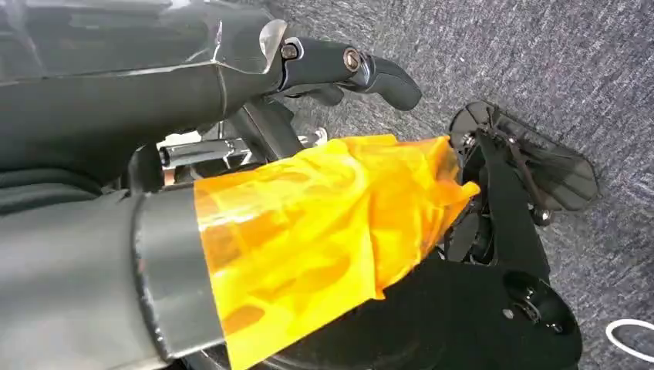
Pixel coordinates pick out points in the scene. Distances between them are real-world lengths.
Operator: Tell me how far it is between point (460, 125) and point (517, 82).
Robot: about 108 mm
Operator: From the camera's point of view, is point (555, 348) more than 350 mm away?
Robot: nope
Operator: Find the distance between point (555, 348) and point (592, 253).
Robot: about 447 mm
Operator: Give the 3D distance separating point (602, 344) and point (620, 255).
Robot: about 162 mm
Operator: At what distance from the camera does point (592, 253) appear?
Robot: about 523 mm
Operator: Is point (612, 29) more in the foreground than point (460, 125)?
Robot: yep
